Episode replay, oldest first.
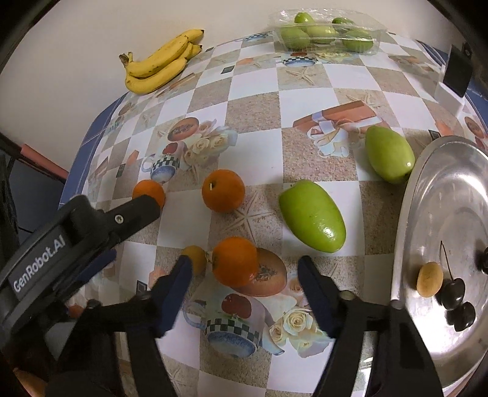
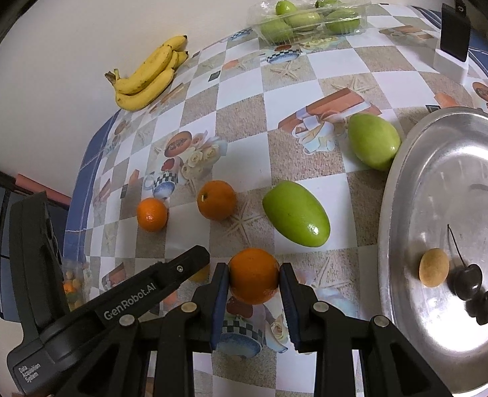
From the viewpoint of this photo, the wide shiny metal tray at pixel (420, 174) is 113 mm away.
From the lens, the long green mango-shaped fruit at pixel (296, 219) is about 129 mm away.
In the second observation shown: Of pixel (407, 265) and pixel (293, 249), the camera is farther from pixel (293, 249).
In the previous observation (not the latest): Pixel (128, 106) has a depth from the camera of 354 mm.
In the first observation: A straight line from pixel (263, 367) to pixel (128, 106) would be 554 mm long.
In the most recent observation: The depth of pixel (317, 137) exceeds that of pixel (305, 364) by 59 mm.
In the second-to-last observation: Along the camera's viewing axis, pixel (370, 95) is 147 mm out.
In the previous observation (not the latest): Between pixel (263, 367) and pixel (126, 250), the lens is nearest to pixel (263, 367).
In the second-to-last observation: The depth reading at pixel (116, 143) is 300 mm.
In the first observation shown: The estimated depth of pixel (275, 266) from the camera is 139 mm.
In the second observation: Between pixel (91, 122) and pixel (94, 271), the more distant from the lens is pixel (91, 122).
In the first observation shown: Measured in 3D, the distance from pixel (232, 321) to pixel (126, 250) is 161 mm.
